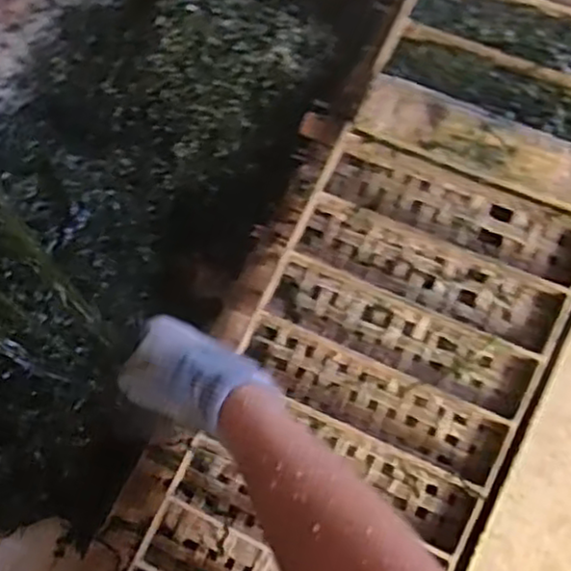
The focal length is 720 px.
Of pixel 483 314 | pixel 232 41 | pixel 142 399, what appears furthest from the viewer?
pixel 232 41

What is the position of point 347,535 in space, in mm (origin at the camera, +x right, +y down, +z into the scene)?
(30, 126, 355)

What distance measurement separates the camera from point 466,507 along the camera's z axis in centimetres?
59.1

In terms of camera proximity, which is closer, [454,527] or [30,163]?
[454,527]

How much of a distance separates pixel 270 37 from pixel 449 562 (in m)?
0.540

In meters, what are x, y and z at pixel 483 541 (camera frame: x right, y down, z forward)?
(0.154, 0.202, 0.571)

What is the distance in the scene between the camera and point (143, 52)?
0.818 metres

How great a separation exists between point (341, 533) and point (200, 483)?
0.277 meters

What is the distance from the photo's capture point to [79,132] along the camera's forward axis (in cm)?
88.9

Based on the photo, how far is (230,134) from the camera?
78.6cm

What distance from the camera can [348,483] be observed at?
0.385 metres

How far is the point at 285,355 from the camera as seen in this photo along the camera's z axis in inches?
25.55

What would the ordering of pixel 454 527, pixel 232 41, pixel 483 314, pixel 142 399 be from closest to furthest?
pixel 142 399
pixel 454 527
pixel 483 314
pixel 232 41

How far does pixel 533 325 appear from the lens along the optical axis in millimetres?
645

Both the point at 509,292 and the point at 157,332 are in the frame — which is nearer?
the point at 157,332

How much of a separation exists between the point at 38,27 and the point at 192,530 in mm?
672

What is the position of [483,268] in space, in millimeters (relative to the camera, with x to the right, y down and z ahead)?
(166, -11, 652)

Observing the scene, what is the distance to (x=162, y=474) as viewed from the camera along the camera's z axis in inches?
24.36

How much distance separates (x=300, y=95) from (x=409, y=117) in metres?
0.165

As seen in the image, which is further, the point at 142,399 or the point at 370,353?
the point at 370,353

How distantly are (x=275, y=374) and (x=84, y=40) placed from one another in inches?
20.83

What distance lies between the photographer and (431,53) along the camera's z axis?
2.292 feet

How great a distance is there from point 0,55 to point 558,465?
777mm
